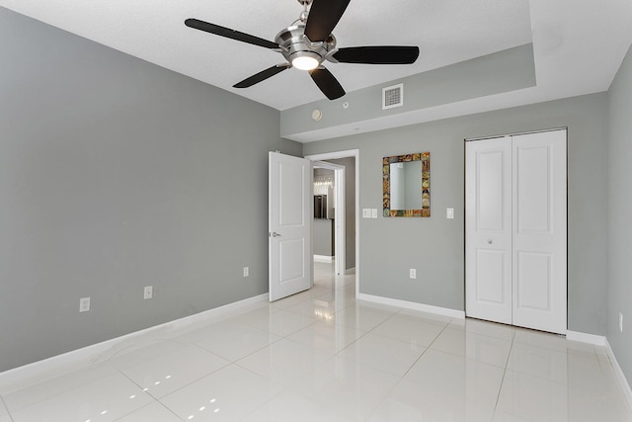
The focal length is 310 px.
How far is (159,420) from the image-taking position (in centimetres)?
177

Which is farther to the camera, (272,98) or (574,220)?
(272,98)

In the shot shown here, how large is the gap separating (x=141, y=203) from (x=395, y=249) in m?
2.88

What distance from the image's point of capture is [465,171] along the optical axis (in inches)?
133

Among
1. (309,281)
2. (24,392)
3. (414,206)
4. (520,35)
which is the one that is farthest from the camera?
(309,281)

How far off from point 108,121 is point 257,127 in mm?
1762

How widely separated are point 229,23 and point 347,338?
286 centimetres

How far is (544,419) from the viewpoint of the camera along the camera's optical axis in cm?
176

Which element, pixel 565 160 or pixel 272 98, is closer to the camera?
pixel 565 160

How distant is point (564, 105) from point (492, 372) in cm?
246

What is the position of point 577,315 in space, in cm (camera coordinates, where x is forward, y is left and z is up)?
(281, -238, -95)

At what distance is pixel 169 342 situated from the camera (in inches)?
111

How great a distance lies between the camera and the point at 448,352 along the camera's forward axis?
2.60 metres

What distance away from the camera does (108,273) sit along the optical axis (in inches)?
106

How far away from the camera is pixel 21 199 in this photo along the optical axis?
2.24 meters

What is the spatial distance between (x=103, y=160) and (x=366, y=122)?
2.69 meters

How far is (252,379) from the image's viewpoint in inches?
86.0

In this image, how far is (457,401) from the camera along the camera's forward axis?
6.33 ft

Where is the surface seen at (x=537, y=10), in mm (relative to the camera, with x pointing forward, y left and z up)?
(1625, -1165, 1054)

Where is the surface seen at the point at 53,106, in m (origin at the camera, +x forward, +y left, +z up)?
(2.42, 2.05, 0.82)

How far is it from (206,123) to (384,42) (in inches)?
80.9

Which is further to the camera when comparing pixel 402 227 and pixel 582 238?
pixel 402 227

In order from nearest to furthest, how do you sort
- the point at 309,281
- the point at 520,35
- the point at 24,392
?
the point at 24,392 → the point at 520,35 → the point at 309,281
